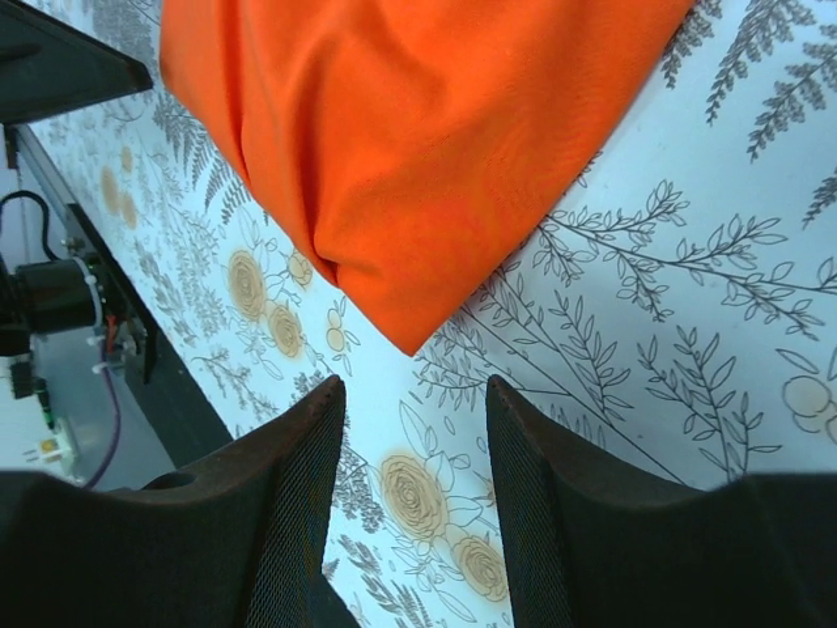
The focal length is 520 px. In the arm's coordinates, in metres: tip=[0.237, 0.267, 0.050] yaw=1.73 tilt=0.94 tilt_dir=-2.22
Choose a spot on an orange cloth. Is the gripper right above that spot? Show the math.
Orange cloth: pixel (408, 136)
Where the gripper would land: (491, 356)
Gap right in the image ≈ -0.007 m
Gap up in the image ≈ 0.069 m
Image right, in the arm's axes = (cos(yaw), sin(yaw)) = (cos(1.73), sin(1.73)) = (-0.159, 0.987)
Image up, in the arm's axes = (-sin(yaw), cos(yaw)) = (-0.987, -0.159)
Move = gap right × image right + gap up × image up = -0.007 × (-0.159, 0.987) + 0.069 × (-0.987, -0.159) = (-0.067, -0.018) m
Target = tip + move = (0.237, 0.267) + (-0.067, -0.018) = (0.170, 0.249) m
Distance to move = √((-0.067)² + (-0.018)²) = 0.069 m
Lined up (within 0.02 m)? 0.069 ≥ 0.02, so no
